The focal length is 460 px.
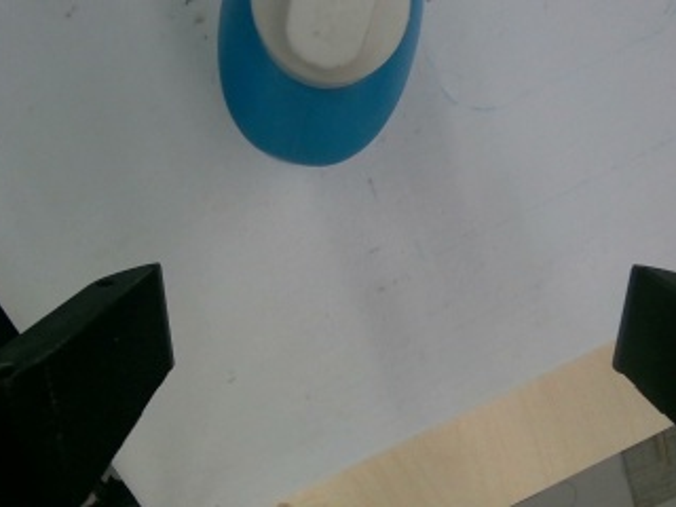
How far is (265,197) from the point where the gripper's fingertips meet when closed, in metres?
0.184

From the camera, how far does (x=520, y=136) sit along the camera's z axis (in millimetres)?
293

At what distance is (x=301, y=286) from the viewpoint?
0.297m

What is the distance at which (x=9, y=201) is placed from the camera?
0.266 metres

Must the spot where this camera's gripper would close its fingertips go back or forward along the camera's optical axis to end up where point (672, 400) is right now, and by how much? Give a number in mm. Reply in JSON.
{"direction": "back", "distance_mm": 30}

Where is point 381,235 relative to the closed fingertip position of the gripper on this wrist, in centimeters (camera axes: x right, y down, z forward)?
(1.7, -2.0, 18.4)

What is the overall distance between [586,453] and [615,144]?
24.1cm

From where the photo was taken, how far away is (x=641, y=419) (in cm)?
36.0

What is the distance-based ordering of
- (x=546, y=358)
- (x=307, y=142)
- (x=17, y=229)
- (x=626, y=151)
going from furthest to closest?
(x=546, y=358) > (x=626, y=151) > (x=17, y=229) > (x=307, y=142)

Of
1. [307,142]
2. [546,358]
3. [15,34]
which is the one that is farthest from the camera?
[546,358]

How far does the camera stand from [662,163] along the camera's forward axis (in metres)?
0.308

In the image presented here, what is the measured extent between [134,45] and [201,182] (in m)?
0.082

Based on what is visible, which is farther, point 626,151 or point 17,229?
point 626,151

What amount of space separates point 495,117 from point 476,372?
6.94 inches

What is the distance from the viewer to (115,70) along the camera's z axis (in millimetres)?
257

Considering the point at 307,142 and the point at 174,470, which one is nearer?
the point at 307,142

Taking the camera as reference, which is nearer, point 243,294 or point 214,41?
point 214,41

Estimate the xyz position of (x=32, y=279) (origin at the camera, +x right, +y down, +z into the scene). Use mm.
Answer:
(-183, 16, 277)

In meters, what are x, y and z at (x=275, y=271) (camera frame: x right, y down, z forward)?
(-0.040, 0.011, 0.293)

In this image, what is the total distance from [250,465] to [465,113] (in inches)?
10.95

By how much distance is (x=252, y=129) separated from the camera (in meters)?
0.123

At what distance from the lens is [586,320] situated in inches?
12.89

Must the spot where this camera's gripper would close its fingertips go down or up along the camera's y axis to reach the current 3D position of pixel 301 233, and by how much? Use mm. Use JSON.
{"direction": "up", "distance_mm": 21}

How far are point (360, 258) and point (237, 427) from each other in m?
0.143

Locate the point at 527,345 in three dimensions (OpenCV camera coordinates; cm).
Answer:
(13.6, 6.6, 32.6)

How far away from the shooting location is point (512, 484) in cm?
35.9

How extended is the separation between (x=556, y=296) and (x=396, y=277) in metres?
0.118
